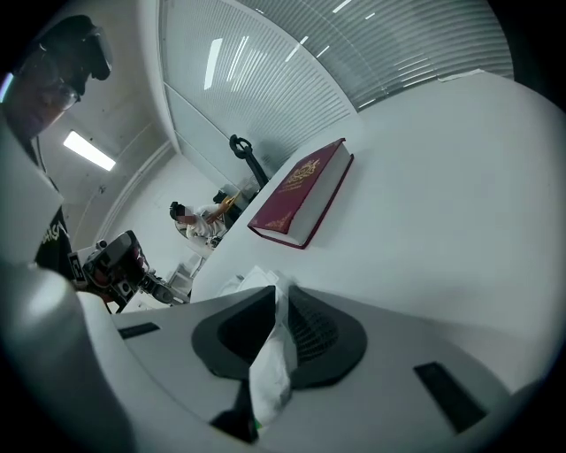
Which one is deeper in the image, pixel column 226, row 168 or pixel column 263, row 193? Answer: That's pixel column 226, row 168.
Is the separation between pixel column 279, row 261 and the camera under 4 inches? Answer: nope
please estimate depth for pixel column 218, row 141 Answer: The depth is 50.6 inches.
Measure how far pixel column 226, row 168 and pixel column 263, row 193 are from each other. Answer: Around 61.6 inches, point to point.
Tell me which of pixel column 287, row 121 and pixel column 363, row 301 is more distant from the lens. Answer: I'd go with pixel column 287, row 121.
